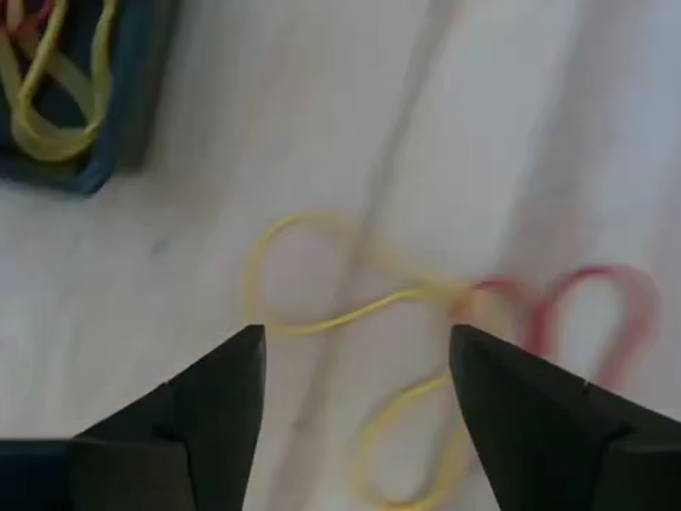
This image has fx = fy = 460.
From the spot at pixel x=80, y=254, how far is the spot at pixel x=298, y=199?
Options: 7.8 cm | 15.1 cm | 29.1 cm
7.8 cm
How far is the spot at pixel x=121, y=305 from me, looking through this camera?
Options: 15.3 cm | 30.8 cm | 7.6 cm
15.3 cm
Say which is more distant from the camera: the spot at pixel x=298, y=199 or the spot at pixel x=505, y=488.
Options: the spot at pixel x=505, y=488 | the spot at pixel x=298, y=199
the spot at pixel x=298, y=199
